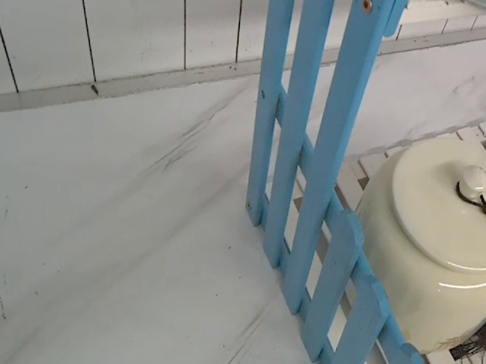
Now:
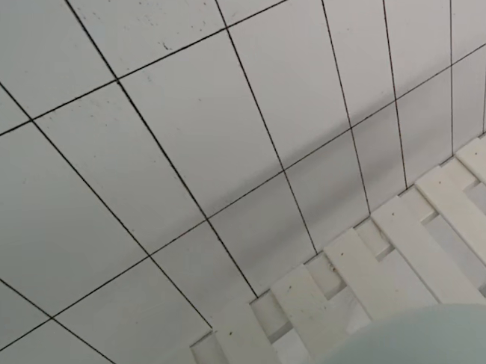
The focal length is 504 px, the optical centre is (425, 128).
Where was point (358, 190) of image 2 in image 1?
hidden
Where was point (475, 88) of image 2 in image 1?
out of view
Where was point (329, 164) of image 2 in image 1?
out of view
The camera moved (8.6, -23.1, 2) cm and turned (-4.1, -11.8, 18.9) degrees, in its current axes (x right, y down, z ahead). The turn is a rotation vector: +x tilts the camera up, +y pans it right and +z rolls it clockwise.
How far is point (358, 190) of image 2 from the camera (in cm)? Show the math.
Match in image 1: hidden, so can't triangulate
Estimated depth ≈ 57.1 cm
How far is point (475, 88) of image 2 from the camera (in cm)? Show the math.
Match in image 1: out of view, so can't triangulate
Estimated depth ≈ 61.4 cm
